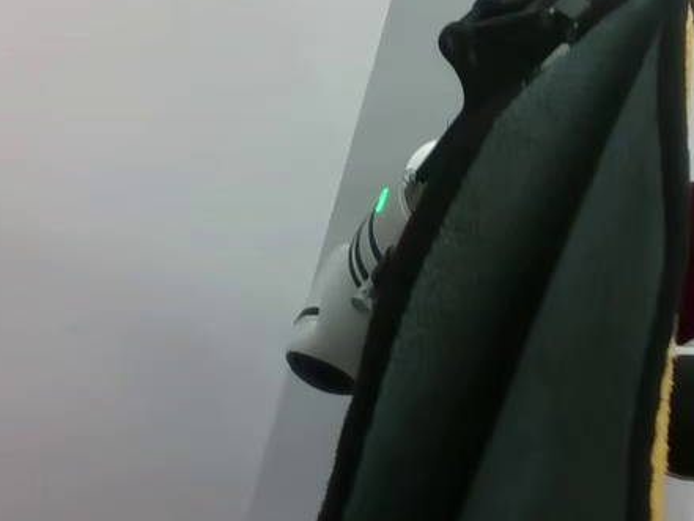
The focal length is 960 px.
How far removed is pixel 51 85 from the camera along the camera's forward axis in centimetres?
72.5

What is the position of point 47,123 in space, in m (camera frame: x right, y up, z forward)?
(-0.221, 0.102, 0.723)

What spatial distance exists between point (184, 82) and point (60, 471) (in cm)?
30.5

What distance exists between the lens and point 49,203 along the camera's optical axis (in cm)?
72.1

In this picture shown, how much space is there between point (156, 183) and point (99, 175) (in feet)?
0.136

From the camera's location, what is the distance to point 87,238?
2.380 ft

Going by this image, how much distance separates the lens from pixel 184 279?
0.739 metres

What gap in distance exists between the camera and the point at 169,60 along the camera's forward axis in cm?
74.4

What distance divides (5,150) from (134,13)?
0.463 feet

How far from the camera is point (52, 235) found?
72.0 centimetres

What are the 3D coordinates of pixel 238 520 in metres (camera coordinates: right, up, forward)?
(-0.083, -0.199, 0.741)

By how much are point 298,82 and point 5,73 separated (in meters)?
0.217

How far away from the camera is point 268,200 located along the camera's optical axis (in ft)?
2.484

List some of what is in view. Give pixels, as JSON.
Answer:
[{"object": "towel", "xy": [550, 342]}]

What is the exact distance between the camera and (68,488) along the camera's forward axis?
714 mm
